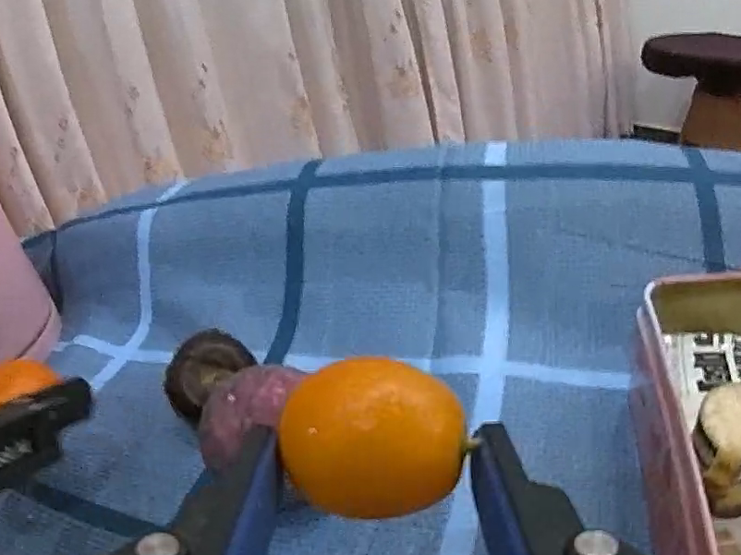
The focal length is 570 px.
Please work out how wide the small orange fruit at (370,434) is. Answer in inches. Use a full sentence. A gripper closing on the small orange fruit at (370,434) needs an opening of about 1.5 in.
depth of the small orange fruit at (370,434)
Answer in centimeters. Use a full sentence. In this image, the depth of the small orange fruit at (370,434) is roughly 10.2 cm.
